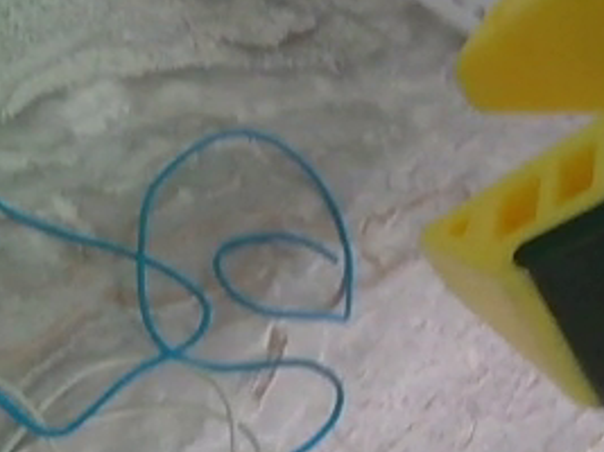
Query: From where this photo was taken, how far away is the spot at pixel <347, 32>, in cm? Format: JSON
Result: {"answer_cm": 32.8}
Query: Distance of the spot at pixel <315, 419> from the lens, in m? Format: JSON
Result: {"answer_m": 0.248}
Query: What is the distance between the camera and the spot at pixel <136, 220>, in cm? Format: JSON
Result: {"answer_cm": 25.6}
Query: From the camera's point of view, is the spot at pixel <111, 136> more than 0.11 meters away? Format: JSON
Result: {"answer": true}
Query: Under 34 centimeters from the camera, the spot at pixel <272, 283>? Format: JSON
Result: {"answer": true}
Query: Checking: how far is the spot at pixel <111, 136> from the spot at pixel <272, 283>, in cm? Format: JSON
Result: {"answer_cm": 6.4}
